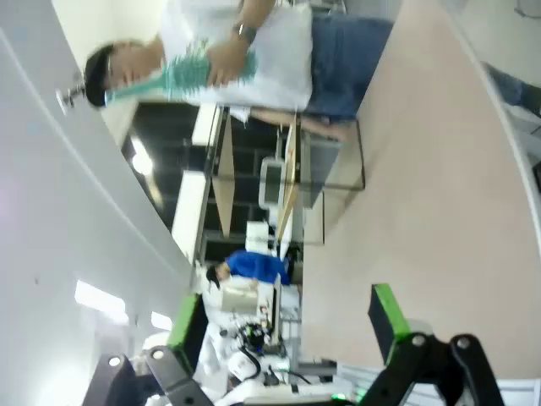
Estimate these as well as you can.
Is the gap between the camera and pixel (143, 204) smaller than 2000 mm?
No.

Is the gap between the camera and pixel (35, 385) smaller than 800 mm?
No.

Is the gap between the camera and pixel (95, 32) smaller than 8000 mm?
Yes.

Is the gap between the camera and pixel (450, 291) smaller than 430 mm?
Yes.

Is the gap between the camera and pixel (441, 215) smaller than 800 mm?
Yes.

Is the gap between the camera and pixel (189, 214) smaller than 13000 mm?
Yes.

